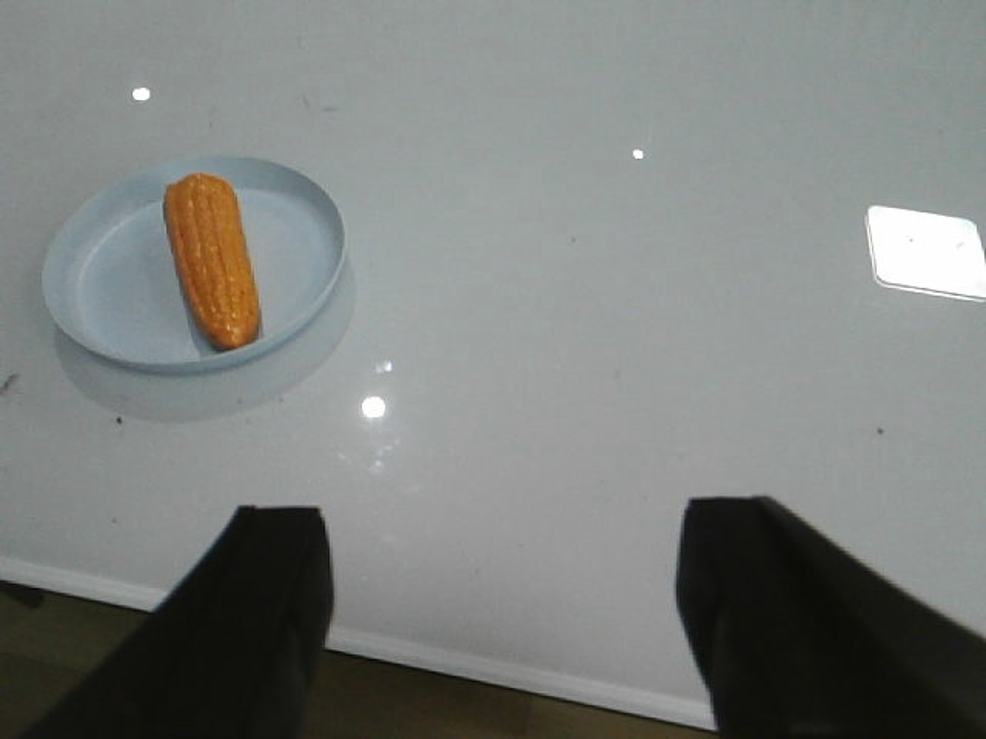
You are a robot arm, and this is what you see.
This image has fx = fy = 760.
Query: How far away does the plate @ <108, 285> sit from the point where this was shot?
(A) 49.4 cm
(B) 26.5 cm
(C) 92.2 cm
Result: A
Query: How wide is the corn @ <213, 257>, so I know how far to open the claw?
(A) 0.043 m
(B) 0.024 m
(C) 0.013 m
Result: A
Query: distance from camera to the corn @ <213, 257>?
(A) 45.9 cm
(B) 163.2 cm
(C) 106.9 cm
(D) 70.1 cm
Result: A
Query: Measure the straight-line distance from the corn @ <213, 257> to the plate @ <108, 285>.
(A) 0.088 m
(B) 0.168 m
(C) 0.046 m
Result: A
